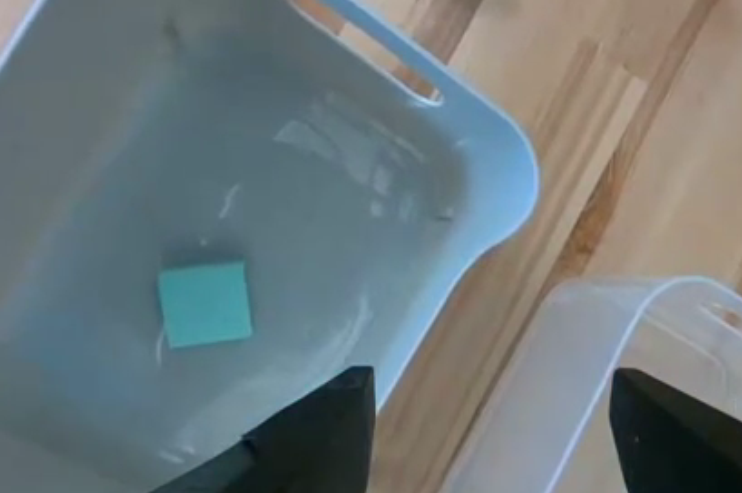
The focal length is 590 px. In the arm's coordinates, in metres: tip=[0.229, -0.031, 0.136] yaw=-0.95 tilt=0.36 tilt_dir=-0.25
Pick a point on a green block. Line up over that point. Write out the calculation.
Green block: pixel (205, 310)
Going straight down, the gripper lands at: (380, 301)
Offset right in the picture ~ -0.067 m
Offset up in the picture ~ 0.000 m
Picture right, in the arm's axes = (cos(yaw), sin(yaw)) = (cos(-0.95), sin(-0.95)) = (0.582, -0.813)
Picture up, in the arm's axes = (-sin(yaw), cos(yaw)) = (0.813, 0.582)
Move = offset right * picture right + offset up * picture up = -0.067 * (0.582, -0.813) + 0.000 * (0.813, 0.582) = (-0.039, 0.054) m
New position = tip + move = (0.229, -0.031) + (-0.039, 0.054) = (0.190, 0.023) m
Distance to move = sqrt((-0.039)**2 + 0.054**2) = 0.067 m
Lined up to begin with (within 0.02 m)? 0.067 >= 0.02, so no
